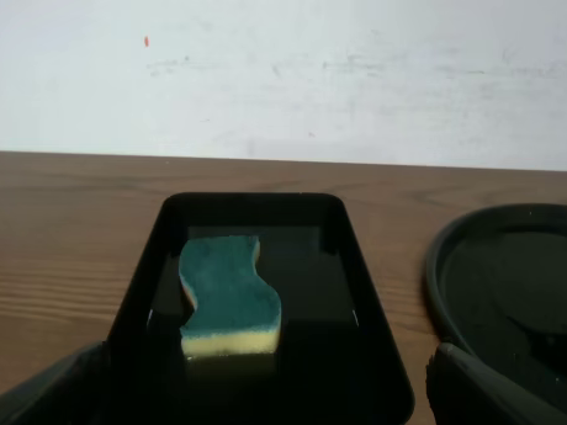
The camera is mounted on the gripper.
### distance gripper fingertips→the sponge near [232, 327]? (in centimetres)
19.3 centimeters

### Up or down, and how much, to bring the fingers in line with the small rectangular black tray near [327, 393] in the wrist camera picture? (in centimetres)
down: 15.0 centimeters

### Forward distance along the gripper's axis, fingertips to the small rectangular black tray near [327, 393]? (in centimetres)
12.1 centimeters

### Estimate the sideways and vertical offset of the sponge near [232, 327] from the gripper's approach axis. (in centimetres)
left: 2.8 centimeters / down: 11.7 centimeters

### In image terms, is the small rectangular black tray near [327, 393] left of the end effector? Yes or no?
no

